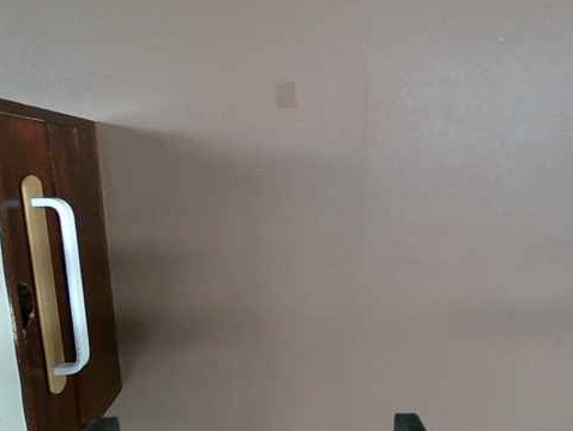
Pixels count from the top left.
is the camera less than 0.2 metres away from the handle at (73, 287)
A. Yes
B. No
B.
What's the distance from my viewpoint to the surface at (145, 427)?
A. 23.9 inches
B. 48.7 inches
A.
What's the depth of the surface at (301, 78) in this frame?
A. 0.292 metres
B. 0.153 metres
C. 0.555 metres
C.
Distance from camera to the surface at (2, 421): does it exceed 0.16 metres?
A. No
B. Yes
B.
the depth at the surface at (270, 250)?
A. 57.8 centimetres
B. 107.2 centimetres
A.
